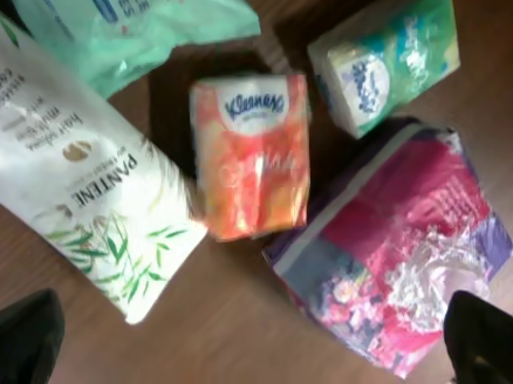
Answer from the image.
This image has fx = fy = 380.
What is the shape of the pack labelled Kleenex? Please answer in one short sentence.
The pack is roughly rectangular.

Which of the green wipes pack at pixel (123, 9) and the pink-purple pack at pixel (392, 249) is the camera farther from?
The pink-purple pack

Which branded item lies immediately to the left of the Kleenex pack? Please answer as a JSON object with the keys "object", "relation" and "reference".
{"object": "Pantene tube", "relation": "next to", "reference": "Kleenex pack"}

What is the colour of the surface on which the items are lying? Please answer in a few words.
Brown.

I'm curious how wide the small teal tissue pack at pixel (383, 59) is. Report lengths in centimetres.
7.6 cm

